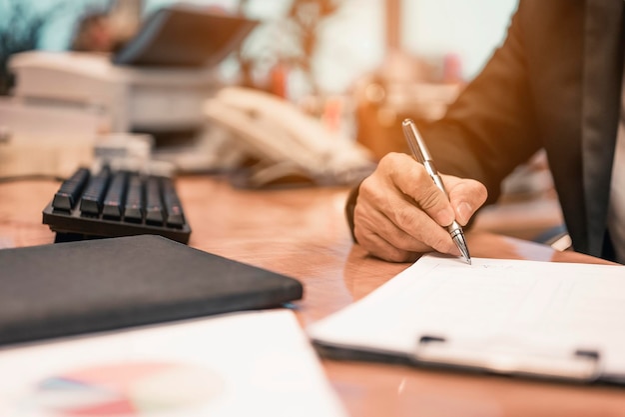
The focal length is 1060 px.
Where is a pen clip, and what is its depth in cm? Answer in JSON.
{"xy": [415, 141], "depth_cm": 85.1}
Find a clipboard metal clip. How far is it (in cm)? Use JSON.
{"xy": [510, 360], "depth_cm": 59.0}
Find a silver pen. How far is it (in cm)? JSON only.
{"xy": [434, 175], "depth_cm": 82.5}
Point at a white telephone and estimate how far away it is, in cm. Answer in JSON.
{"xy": [286, 139], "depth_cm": 132.3}
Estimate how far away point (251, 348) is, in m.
0.60
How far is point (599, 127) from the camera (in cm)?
98.0
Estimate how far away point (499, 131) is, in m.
1.06
